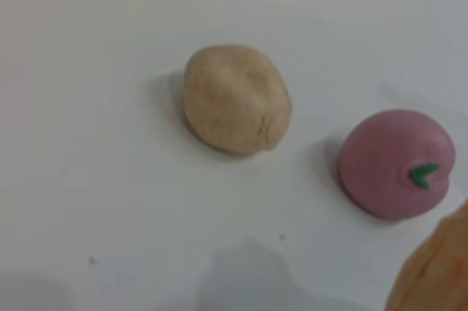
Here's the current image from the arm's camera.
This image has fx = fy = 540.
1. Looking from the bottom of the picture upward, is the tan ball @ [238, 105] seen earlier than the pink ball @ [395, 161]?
no
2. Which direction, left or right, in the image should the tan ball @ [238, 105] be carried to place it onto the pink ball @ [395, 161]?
right
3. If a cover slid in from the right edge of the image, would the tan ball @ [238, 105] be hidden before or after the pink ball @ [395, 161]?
after
